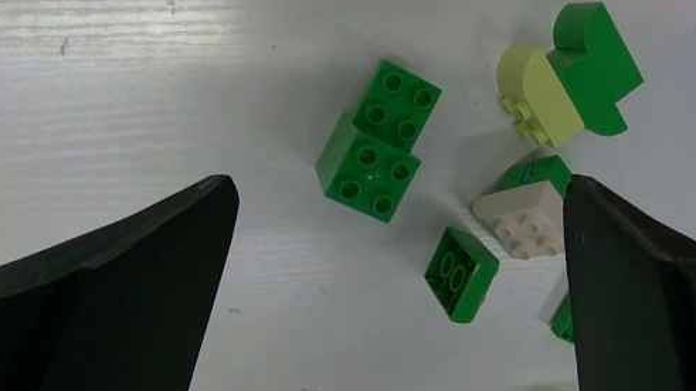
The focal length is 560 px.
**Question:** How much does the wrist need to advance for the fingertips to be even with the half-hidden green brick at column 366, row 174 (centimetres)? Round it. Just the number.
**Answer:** 5

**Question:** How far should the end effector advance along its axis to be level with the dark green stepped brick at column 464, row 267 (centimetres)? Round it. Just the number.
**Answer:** 4

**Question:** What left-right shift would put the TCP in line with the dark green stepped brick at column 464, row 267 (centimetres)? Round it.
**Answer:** 4 right

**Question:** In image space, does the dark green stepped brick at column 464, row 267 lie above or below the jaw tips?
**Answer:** below

